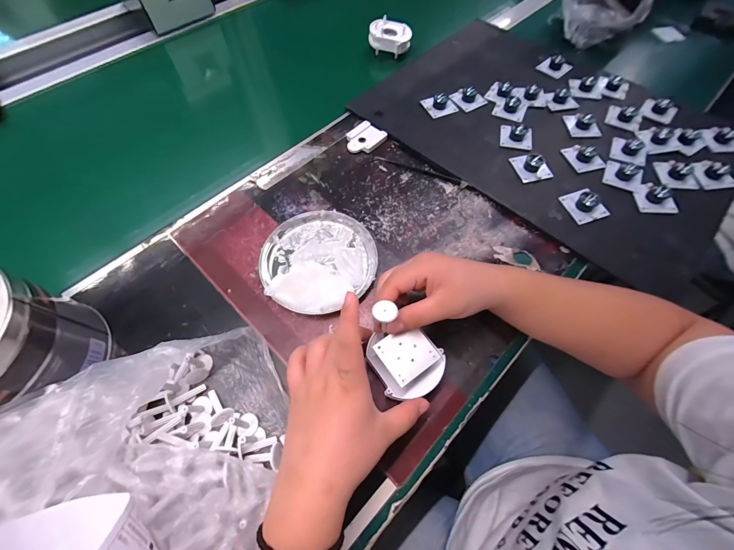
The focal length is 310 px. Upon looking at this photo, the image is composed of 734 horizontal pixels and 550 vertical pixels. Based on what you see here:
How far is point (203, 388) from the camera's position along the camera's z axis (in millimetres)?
297

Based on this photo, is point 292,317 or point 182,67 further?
point 182,67

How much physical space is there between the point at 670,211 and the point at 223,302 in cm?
53.7

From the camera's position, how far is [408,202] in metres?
0.401

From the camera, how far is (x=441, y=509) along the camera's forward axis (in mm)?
423

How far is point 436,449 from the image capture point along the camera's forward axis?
277 millimetres

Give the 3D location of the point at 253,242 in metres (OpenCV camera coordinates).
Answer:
(-0.136, -0.039, 0.373)

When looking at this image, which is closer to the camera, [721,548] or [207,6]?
[721,548]

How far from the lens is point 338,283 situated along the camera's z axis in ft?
1.103

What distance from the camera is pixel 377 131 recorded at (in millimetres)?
449

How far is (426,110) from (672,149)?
1.120ft

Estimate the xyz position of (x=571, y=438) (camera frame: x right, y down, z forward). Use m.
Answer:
(0.284, 0.226, 0.433)

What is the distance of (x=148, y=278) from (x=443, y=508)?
475mm

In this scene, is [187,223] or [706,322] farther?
[187,223]

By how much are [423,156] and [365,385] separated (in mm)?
321

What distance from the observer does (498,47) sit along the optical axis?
557 millimetres

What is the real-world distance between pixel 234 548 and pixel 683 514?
0.962 feet

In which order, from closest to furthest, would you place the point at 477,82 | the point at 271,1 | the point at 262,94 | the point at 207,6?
the point at 477,82, the point at 207,6, the point at 271,1, the point at 262,94

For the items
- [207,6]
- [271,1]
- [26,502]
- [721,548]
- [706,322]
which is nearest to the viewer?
[721,548]

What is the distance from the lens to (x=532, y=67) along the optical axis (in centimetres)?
53.0

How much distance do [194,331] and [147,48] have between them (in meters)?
0.594

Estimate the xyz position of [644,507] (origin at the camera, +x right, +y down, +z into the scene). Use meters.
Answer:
(0.185, 0.155, 0.209)

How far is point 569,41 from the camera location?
566 mm
